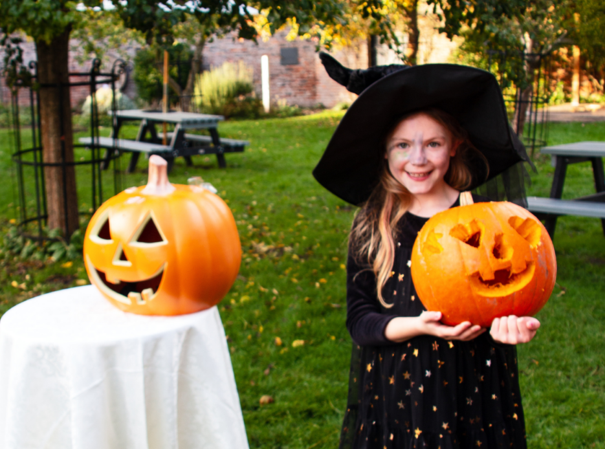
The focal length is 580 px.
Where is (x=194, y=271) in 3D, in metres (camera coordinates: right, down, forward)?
(-0.37, 0.16, 1.95)

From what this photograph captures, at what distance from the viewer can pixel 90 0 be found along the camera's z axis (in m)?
3.34

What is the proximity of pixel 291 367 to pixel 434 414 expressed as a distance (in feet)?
6.32

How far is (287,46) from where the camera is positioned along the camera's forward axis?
17582mm

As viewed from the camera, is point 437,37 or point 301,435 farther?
point 437,37

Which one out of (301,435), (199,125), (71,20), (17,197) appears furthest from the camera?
(199,125)

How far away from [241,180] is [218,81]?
901cm

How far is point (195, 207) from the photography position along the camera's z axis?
1994 millimetres

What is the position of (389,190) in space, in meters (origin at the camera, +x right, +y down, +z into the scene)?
(0.31, -0.12, 2.03)

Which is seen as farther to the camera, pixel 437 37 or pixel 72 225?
pixel 437 37

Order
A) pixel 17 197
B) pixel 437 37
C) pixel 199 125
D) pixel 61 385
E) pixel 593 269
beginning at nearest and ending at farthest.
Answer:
pixel 61 385
pixel 593 269
pixel 17 197
pixel 199 125
pixel 437 37

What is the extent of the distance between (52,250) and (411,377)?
430 cm

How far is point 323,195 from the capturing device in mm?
7399

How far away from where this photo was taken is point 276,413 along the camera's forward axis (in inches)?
123

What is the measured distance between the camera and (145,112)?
1005cm

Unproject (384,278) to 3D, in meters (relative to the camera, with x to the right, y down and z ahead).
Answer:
(0.28, 0.18, 1.95)

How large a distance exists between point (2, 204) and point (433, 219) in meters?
6.58

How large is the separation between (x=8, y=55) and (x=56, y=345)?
412cm

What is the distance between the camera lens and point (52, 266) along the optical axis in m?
4.97

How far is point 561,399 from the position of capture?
10.6 feet

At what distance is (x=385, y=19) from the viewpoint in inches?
176

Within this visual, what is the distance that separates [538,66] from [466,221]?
7.90m

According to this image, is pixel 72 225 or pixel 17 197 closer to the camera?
pixel 72 225
